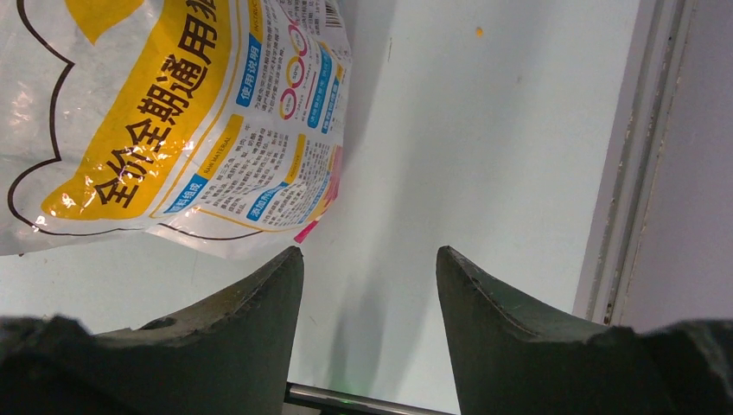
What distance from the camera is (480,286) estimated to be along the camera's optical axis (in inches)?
3.84

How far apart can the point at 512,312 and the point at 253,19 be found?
0.558 feet

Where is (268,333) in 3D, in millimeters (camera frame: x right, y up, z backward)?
(-27, -34, -99)

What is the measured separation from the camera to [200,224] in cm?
22.9

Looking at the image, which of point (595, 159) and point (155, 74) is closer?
point (155, 74)

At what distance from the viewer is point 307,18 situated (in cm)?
24.9

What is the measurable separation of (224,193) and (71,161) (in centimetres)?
7.4

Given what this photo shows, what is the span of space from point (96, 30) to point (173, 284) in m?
0.37

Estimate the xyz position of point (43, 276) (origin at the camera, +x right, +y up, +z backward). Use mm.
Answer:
(-391, -82, -441)

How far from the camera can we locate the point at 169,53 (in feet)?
0.48

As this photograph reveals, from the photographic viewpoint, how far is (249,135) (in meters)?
0.20

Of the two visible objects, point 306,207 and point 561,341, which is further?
point 306,207

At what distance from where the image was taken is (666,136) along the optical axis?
0.41 m

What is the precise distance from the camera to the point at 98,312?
1.445ft

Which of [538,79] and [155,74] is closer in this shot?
[155,74]

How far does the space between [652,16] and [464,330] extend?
0.45m

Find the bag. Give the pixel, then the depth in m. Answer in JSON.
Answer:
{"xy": [173, 121], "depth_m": 0.168}

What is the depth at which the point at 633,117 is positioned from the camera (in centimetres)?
39.8
